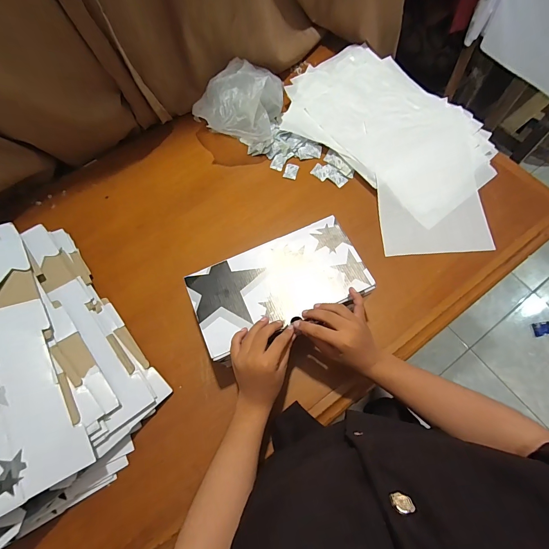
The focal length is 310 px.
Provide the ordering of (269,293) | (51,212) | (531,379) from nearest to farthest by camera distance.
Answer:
(269,293)
(51,212)
(531,379)

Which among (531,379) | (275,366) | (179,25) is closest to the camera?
(275,366)

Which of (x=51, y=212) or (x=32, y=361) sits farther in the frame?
(x=51, y=212)

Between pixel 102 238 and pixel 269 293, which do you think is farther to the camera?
pixel 102 238

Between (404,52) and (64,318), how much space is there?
5.943 feet

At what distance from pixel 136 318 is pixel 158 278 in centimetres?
8.9

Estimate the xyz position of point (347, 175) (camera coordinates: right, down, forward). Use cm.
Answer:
(16.0, -21.8, 68.2)

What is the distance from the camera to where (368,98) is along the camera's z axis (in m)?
0.732

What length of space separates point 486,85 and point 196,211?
4.413 ft

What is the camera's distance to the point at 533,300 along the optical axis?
4.237 ft

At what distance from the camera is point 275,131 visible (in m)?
0.721

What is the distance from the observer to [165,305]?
60.2cm

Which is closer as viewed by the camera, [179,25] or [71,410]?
[71,410]

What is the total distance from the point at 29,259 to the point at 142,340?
24.8 cm

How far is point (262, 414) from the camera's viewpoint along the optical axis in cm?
42.4

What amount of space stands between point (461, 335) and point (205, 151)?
1.200 meters

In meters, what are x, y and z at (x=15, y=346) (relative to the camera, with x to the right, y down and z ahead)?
(-0.388, 0.108, 0.464)

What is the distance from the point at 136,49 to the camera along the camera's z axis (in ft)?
1.932

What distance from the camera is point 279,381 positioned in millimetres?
439

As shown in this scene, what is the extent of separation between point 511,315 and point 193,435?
1.311 metres

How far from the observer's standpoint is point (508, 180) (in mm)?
655

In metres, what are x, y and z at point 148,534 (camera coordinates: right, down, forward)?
(-0.191, 0.395, 0.470)

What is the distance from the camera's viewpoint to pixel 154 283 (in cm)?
61.9
